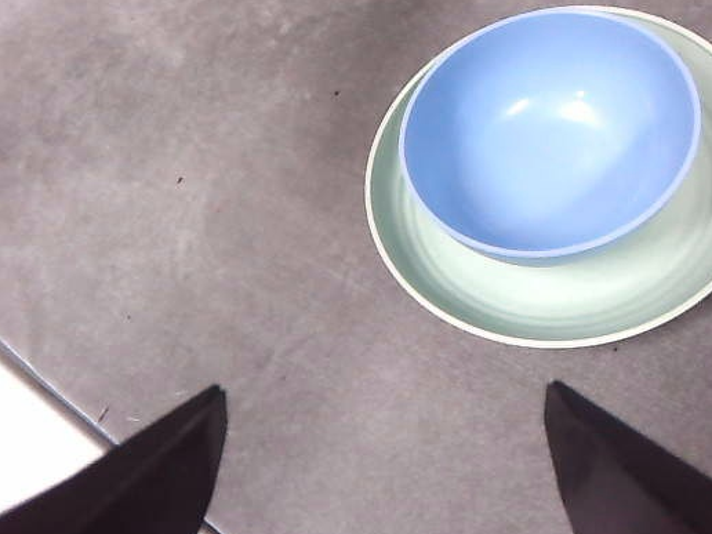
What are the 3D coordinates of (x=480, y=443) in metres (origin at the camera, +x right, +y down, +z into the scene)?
(0.060, 0.085, 0.299)

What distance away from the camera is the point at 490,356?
314 millimetres

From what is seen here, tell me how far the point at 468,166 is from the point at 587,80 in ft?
0.260

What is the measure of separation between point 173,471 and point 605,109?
12.52 inches

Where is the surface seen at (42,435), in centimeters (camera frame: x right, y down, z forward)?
(-18.7, 10.0, 38.5)

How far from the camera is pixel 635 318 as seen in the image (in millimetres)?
284

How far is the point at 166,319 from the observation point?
38.9 centimetres

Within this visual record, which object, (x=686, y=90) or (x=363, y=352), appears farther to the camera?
(x=363, y=352)

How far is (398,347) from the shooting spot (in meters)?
0.333

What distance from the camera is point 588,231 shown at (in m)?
0.316

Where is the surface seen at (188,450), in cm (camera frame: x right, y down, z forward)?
(-2.7, 3.0, 10.4)

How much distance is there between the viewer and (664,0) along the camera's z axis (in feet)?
1.190

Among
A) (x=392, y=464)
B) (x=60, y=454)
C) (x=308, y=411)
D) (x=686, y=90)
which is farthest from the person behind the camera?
(x=60, y=454)

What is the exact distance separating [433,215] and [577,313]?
0.086m

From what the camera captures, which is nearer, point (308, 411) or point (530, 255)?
point (530, 255)

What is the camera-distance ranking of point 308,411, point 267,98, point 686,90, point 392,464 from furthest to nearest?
1. point 267,98
2. point 308,411
3. point 392,464
4. point 686,90

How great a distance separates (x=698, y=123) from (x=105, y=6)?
480 millimetres

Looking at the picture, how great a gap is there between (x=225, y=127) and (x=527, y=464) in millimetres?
294

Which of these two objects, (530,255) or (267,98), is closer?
(530,255)

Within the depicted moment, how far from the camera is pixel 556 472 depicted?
0.114 meters

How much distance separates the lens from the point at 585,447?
99mm

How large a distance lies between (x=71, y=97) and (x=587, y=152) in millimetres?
397

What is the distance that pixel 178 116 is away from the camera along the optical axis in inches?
17.93
